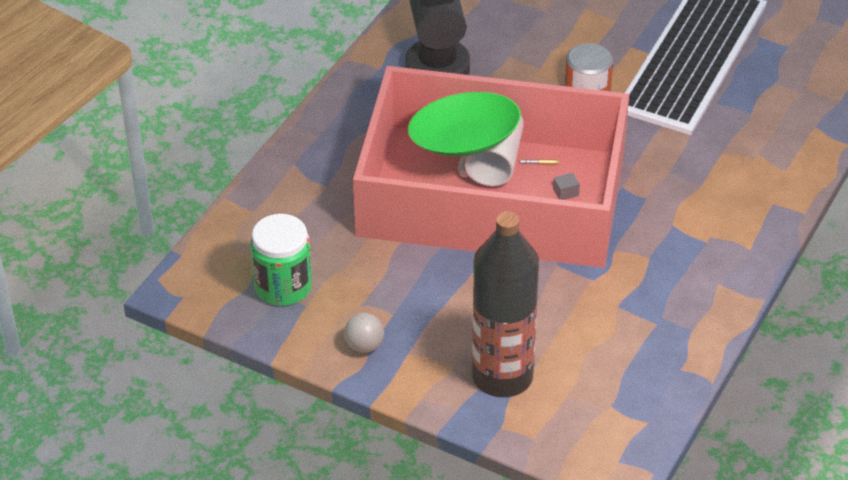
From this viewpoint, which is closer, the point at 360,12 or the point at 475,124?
the point at 475,124

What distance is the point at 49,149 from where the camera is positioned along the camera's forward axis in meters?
4.275

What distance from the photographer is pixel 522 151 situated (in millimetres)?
3269

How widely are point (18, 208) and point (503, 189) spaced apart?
133.0cm

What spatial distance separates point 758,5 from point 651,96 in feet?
1.006

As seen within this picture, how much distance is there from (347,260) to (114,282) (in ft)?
3.360

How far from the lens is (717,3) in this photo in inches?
137.96

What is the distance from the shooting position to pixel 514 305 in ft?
9.132

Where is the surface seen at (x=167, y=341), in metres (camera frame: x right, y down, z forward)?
(-0.483, 0.191, 3.901)

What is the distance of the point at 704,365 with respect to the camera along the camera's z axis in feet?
9.704

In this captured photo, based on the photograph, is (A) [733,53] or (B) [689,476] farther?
(B) [689,476]

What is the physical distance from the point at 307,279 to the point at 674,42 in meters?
0.807

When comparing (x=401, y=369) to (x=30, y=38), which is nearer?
(x=401, y=369)

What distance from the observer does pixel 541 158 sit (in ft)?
10.687

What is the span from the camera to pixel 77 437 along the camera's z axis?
374.0cm

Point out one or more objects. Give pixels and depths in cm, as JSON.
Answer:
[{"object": "keyboard", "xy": [691, 61], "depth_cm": 339.7}, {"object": "jar", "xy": [281, 259], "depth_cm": 297.3}]

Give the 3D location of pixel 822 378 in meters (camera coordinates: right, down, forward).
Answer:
(0.736, 0.256, 3.827)

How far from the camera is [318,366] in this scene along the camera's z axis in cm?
296.1
